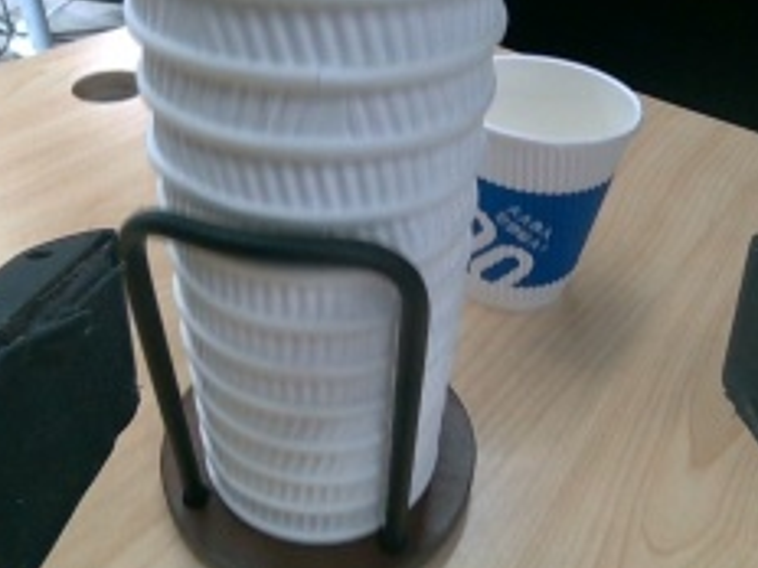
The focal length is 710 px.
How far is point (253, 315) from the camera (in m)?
0.161
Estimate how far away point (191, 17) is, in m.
0.120
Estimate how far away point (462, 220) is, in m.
0.165
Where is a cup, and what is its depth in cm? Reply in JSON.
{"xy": [566, 112], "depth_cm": 30.9}
